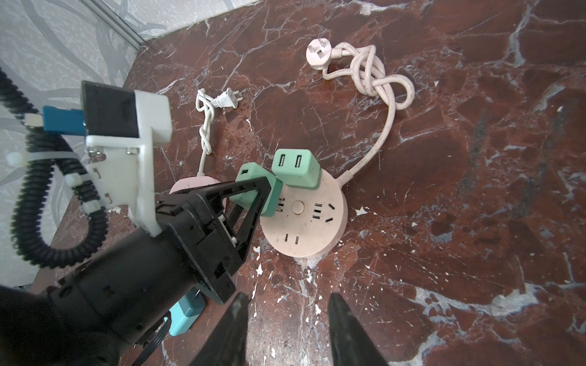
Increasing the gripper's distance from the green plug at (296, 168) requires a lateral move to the left.
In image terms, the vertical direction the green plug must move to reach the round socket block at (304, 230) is down.
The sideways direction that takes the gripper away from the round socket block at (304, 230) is left.
